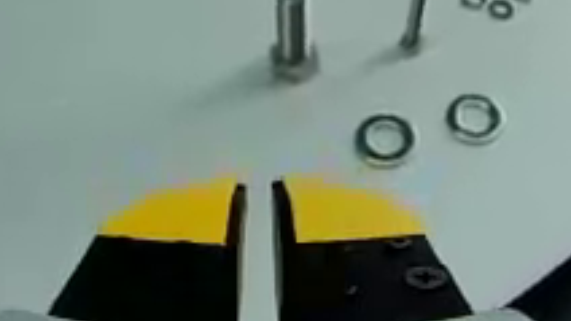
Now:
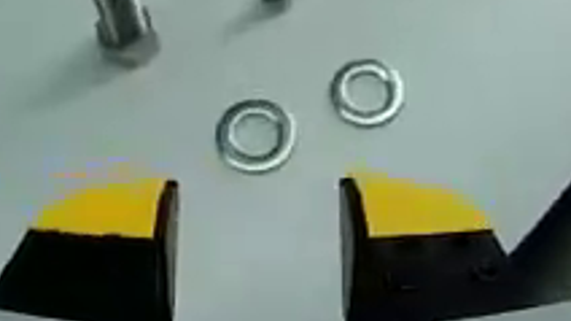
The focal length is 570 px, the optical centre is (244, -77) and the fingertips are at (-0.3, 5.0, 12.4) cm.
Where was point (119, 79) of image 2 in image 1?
[283, 90]
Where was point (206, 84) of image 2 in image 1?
[351, 101]
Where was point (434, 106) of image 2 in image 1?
[528, 133]
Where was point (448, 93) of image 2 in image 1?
[540, 124]
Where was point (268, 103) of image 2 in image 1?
[398, 118]
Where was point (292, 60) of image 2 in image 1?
[419, 90]
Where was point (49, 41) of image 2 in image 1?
[226, 58]
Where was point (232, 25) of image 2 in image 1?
[375, 60]
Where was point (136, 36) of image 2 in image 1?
[302, 58]
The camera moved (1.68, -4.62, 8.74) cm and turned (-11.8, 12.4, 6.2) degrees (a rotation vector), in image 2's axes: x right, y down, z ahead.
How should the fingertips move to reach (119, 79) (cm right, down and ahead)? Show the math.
Match in image 1: (283, 90)
Lens distortion: small
Without the rotation = (283, 90) rotated by (11.8, -12.4, -6.2) degrees = (171, -30)
Parallax in y = -30 - 79 = -109 px
Pixels from centre = -30 - (-77) = 47 px
Depth = (focal length * move down - pixels from centre * move ahead) / parallax = (570 * (-4.62) - 47 * 8.74) / (-109) = (-2633.4 - 410.78) / (-109) = -3044.18 / (-109) = 27.9 cm
Right of the camera ≈ -6.4 cm
Down from the camera ≈ 8.0 cm
Offset = (right, down, depth) - fingertips = (-6.4, 8.0, 27.9) - (-0.3, 5.0, 12.4) = (-6.1, 3.0, 15.5) cm
Between the fingers? no
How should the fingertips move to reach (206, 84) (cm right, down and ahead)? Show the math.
Match in image 1: (351, 101)
Lens distortion: small
Without the rotation = (351, 101) rotated by (11.8, -12.4, -6.2) degrees = (236, -29)
Parallax in y = -29 - 84 = -113 px
Pixels from centre = -29 - (-77) = 48 px
Depth = (focal length * move down - pixels from centre * move ahead) / parallax = (570 * (-4.62) - 48 * 8.74) / (-113) = (-2633.4 - 419.52) / (-113) = -3052.92 / (-113) = 27.0 cm
Right of the camera ≈ -1.9 cm
Down from the camera ≈ 7.9 cm
Offset = (right, down, depth) - fingertips = (-1.9, 7.9, 27.0) - (-0.3, 5.0, 12.4) = (-1.6, 2.9, 14.6) cm
Between the fingers? no
